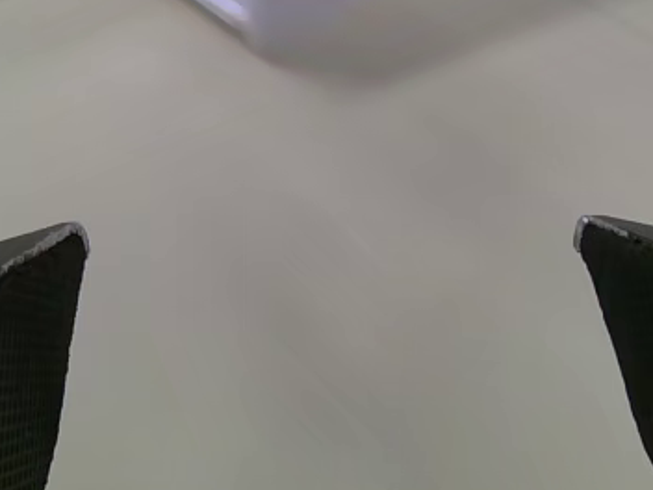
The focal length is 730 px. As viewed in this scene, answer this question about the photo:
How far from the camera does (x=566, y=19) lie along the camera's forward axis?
29.7 cm

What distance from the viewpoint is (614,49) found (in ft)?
0.942

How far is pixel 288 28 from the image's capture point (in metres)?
0.277

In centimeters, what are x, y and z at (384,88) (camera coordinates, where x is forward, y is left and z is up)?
(26.7, -2.1, 5.8)

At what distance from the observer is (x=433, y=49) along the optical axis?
0.282 metres

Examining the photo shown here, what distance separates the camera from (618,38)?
0.292 metres

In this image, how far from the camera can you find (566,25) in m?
0.295

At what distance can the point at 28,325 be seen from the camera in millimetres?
76

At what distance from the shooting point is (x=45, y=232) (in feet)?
0.285

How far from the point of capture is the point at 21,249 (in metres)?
0.079
